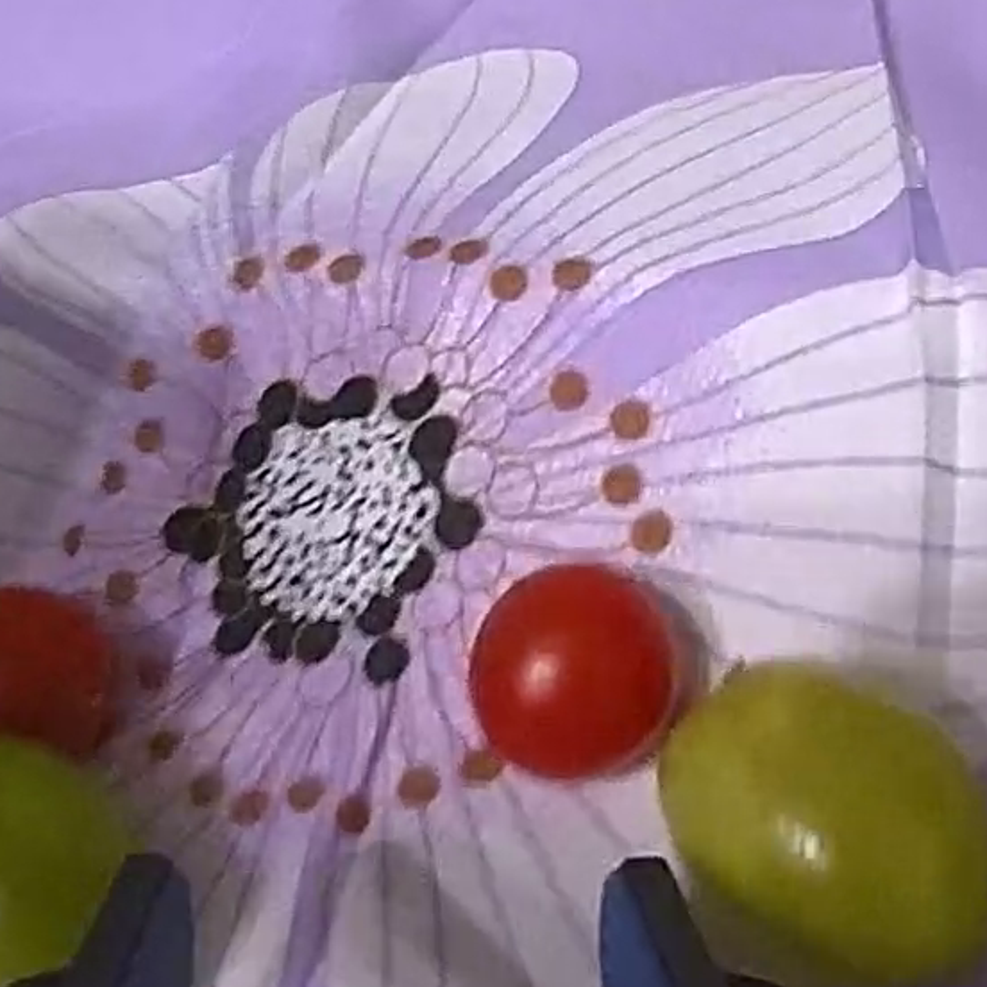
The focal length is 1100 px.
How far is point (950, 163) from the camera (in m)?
0.165
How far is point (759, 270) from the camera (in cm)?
15.2
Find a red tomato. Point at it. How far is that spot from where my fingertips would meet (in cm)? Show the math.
Where the fingertips would meet: pixel (417, 914), depth ~ 12.9 cm
Red tomato: pixel (576, 662), depth ~ 13.8 cm
Forward = object depth - fingertip depth = 13.8 - 12.9 = 0.9 cm
Right of the fingertips ~ 2.0 cm
Down from the fingertips ~ -3.0 cm
Straight-line distance = sqrt(forward**2 + right**2 + down**2) = sqrt(0.9**2 + 2.0**2 + (-3.0)**2) = 3.7 cm
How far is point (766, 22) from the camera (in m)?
0.213
